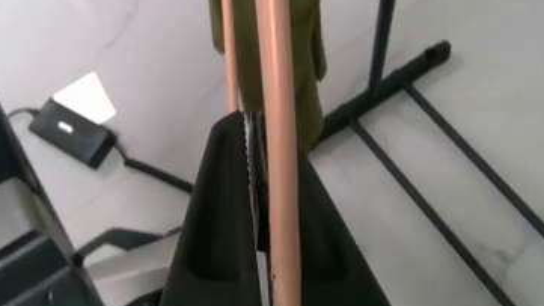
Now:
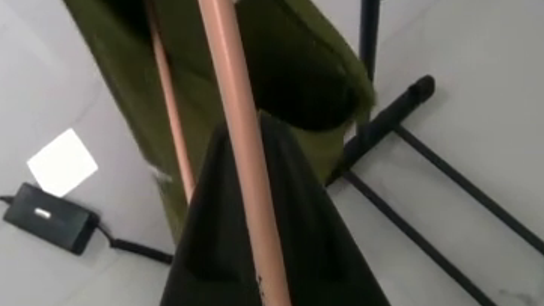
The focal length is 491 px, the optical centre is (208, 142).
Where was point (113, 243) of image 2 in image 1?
[127, 162]
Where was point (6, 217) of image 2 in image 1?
[31, 127]
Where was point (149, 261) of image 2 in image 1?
[159, 182]
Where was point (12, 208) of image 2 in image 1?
[37, 120]
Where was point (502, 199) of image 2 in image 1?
[496, 164]
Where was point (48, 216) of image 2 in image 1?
[70, 130]
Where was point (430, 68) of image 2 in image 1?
[448, 34]
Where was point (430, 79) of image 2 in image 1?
[447, 44]
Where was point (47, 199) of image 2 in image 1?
[70, 115]
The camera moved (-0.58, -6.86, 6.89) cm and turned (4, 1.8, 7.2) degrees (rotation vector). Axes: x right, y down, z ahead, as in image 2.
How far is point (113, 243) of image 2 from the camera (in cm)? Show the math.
In image 1: (127, 162)
Lens distortion: small
Without the rotation = (127, 162) rotated by (-4, -1.8, -7.2) degrees = (116, 208)
Disparity in y = 208 − 243 = -35 px
Pixels from centre = 208 − 142 = 66 px
Depth = (focal length × move down − pixels from centre × move ahead) ÷ disparity = (491 × (-6.86) − 66 × 6.89) ÷ (-35) = (-3368.26 − 454.74) ÷ (-35) = -3823 ÷ (-35) = 109.2 cm
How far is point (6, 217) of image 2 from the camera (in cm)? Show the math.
In image 1: (31, 127)
Lens distortion: small
Without the rotation = (31, 127) rotated by (-4, -1.8, -7.2) degrees = (15, 185)
Disparity in y = 185 − 217 = -32 px
Pixels from centre = 185 − 142 = 43 px
Depth = (focal length × move down − pixels from centre × move ahead) ÷ disparity = (491 × (-6.86) − 43 × 6.89) ÷ (-32) = (-3368.26 − 296.27) ÷ (-32) = -3664.53 ÷ (-32) = 114.5 cm
